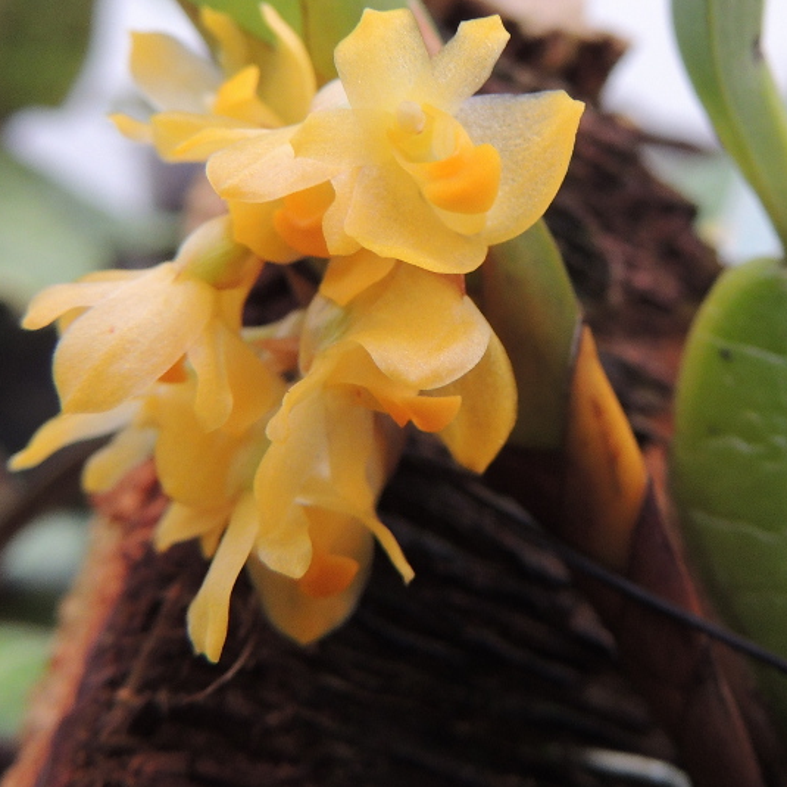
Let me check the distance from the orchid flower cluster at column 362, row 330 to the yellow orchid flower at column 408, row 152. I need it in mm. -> 5 mm
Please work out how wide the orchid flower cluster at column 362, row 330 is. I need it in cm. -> 2 cm
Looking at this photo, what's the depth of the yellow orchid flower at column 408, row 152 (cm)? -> 3 cm
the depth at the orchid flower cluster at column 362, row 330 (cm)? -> 3 cm
